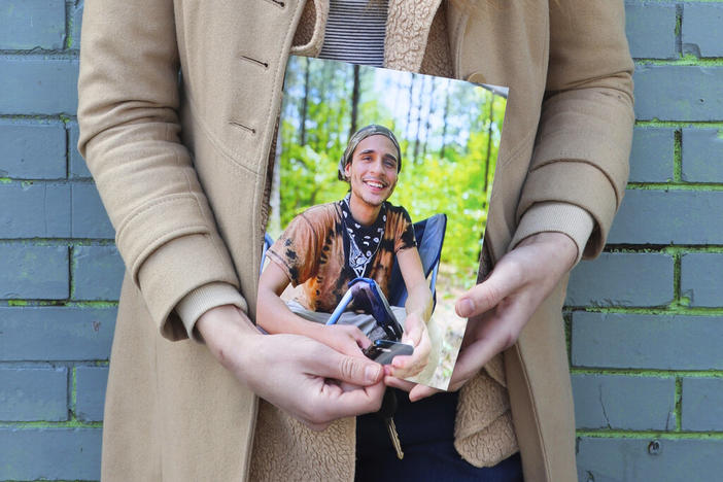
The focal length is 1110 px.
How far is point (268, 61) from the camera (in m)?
0.950
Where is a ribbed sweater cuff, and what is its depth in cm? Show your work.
Position in the image: (555, 224)
Opposite edges: (520, 221), (592, 225)
Apparent span = √((592 − 520)² + (225 − 221)²) = 72 px
Real span ≈ 6.6 cm
Distance = focal length × real span ÷ apparent span = 1110 × 6.6 ÷ 72 = 101.8 cm
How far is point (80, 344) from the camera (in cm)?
133.1
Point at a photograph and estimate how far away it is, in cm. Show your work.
Position in the image: (401, 199)
Opposite edges: (376, 69), (407, 378)
Apparent span = √((407 − 376)² + (378 − 69)²) = 311 px
Real span ≈ 25.5 cm
Distance = focal length × real span ÷ apparent span = 1110 × 25.5 ÷ 311 = 91.0 cm
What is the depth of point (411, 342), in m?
0.912
